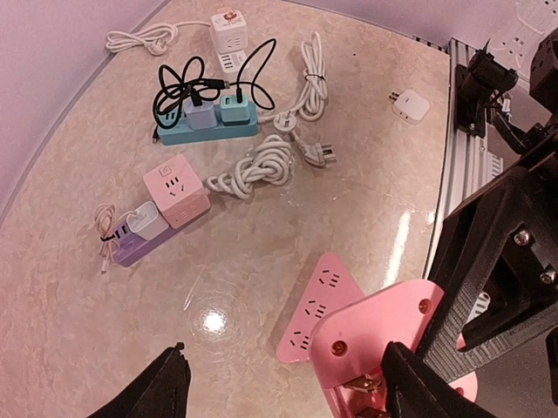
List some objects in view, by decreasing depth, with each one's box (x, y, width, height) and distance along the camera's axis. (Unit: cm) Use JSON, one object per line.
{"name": "white power adapter", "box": [390, 90, 40, 35], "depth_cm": 49.9}
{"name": "white power adapter", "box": [210, 10, 38, 44], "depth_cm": 46.4}
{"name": "white plug", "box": [290, 131, 47, 37], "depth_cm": 44.3}
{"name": "white plug", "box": [274, 111, 23, 22], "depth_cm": 44.0}
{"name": "light blue cube", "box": [220, 94, 30, 31], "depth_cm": 42.3}
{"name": "white power adapter", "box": [126, 201, 43, 39], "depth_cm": 35.0}

